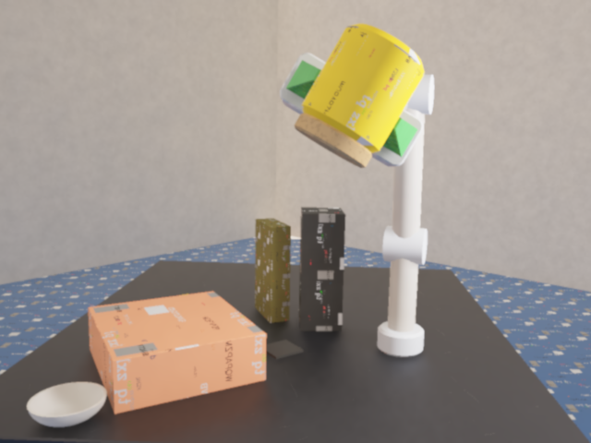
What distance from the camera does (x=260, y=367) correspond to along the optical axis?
0.725m

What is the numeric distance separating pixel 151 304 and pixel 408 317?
0.389 meters

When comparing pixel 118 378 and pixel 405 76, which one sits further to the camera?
pixel 118 378

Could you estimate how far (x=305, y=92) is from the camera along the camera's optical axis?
525 mm

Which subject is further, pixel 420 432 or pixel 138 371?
pixel 138 371

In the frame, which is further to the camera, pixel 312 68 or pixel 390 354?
pixel 390 354

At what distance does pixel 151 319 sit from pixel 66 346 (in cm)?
17.1

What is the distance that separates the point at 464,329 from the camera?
926 mm

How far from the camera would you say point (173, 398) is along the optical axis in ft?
2.214

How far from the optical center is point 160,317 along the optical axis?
0.776 m

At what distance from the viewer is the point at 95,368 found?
30.17 inches

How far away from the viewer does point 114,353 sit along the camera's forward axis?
25.80 inches

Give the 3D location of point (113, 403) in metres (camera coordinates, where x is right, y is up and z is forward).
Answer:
(-0.213, -0.214, 0.651)

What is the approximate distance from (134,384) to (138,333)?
0.270 ft

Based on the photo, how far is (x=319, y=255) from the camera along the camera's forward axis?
0.889 m

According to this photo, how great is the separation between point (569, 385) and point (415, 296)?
1.866 meters

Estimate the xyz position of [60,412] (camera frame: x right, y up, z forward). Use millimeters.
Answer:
(-270, -220, 643)
